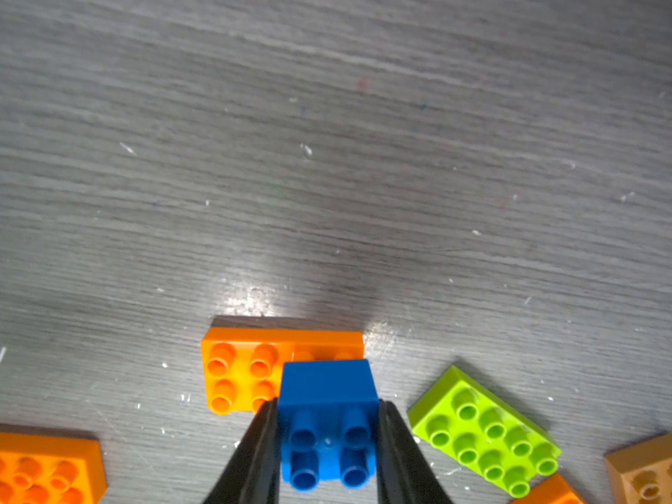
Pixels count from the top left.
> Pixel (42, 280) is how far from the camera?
4.3 in
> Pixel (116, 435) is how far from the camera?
5.2 in
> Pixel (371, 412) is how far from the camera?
3.6 in
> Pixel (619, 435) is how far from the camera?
5.2 in
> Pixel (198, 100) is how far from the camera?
3.6 in
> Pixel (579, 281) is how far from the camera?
4.3 in
